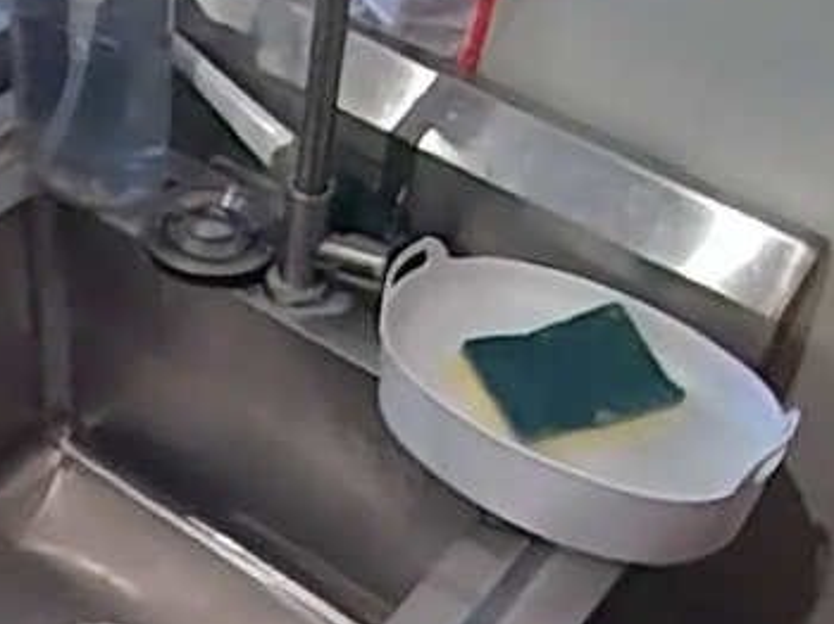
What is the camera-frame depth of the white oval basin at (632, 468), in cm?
72.8
